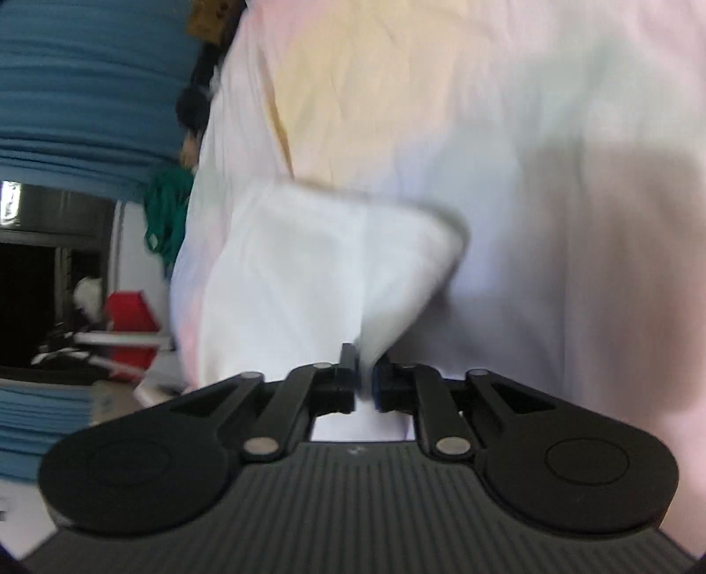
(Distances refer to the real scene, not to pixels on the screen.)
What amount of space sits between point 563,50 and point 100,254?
79.58 inches

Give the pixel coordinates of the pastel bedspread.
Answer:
(552,133)

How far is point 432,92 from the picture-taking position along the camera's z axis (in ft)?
0.654

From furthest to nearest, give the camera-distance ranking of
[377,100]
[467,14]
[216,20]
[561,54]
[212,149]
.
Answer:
[216,20]
[212,149]
[377,100]
[467,14]
[561,54]

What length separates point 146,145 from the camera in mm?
1289

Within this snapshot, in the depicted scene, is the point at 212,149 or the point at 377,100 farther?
the point at 212,149

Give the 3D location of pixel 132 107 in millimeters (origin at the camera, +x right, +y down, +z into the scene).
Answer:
(-1130, -885, 1171)

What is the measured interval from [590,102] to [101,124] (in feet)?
5.999

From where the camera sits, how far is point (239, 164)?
429mm

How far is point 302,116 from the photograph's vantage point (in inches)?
12.55

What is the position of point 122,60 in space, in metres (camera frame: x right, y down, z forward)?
(-1.183, -1.119, 1.018)

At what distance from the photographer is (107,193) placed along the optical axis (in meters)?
1.227

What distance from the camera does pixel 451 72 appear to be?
18.7cm

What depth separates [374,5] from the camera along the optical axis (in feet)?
0.779

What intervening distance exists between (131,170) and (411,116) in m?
1.647

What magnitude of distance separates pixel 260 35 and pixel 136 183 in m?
1.304

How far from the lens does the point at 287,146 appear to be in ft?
1.105

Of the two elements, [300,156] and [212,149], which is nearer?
[300,156]
